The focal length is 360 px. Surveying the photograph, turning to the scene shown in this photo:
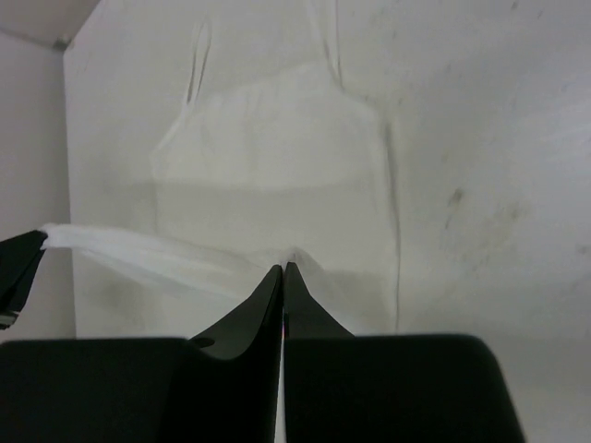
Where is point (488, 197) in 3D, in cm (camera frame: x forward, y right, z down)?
(20.8, 11.0, -1.5)

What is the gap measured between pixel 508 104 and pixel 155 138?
0.41 metres

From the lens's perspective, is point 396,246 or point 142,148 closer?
point 396,246

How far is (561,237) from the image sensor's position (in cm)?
18.5

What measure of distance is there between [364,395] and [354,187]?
0.24 meters

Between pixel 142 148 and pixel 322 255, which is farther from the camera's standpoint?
pixel 142 148

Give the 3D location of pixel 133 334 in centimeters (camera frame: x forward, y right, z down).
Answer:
(52.0, -23.6, 15.8)

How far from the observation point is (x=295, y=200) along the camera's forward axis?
30.8cm

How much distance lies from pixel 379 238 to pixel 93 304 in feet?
1.86

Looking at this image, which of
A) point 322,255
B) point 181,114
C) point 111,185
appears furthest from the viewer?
point 111,185

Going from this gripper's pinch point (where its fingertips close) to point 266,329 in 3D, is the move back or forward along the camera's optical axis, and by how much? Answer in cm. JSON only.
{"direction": "back", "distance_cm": 6.5}

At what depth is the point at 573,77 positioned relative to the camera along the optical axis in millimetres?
181

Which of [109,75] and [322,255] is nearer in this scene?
[322,255]

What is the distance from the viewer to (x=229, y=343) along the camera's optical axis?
7.2 centimetres

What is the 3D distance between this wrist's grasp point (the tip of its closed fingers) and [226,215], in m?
0.23

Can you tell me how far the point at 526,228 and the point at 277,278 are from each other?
0.492ft

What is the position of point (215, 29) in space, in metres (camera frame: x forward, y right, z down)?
(0.382, -0.086, -0.207)

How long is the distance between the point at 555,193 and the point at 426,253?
7.7 cm

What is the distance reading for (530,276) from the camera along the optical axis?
7.66 inches

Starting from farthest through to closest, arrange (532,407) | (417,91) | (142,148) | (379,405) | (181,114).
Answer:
(142,148) > (181,114) > (417,91) > (532,407) > (379,405)

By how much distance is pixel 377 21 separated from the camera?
0.26m

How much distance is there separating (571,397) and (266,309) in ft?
0.60

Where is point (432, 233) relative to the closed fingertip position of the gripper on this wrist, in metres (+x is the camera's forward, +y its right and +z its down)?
(0.081, 0.091, -0.013)

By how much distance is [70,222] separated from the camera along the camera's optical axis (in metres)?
0.72

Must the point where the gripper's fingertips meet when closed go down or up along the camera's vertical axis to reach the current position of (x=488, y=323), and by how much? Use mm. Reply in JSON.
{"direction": "down", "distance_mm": 38}

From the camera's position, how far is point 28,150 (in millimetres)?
719

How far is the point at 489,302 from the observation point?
20.8 cm
